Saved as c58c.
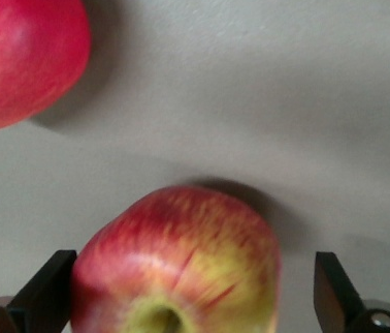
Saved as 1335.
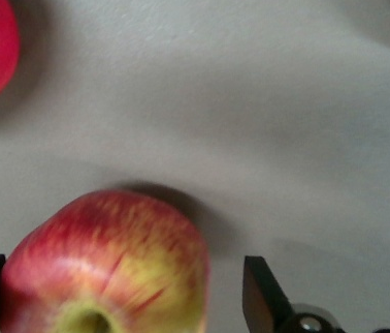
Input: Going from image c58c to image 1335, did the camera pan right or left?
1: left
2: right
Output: 2
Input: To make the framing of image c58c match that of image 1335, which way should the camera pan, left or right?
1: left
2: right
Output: 2
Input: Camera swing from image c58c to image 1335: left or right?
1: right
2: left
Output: 1
